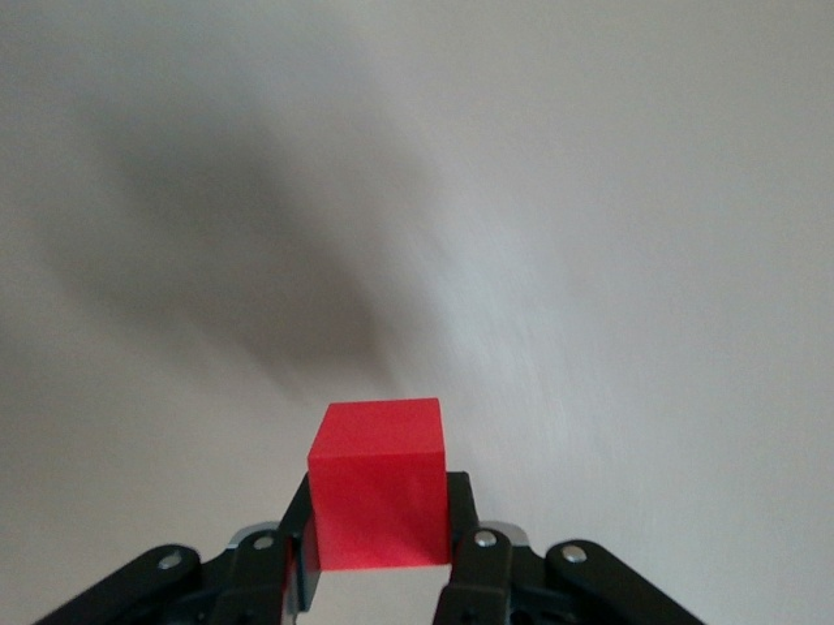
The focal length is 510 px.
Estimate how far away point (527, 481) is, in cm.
23.6
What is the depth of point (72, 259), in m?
0.206
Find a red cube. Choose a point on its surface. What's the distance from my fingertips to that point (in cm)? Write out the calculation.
Where the fingertips would meet: at (387, 498), depth ≈ 16.4 cm
Red cube: at (378, 455), depth ≈ 12.4 cm
Ahead = object depth − fingertip depth = 12.4 − 16.4 = -4.0 cm
Right of the fingertips ≈ 0.1 cm
Down from the fingertips ≈ -2.5 cm
Straight-line distance = √(ahead² + right² + down²) = √((-4.0)² + 0.1² + (-2.5)²) = 4.7 cm
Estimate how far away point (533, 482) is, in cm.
23.6
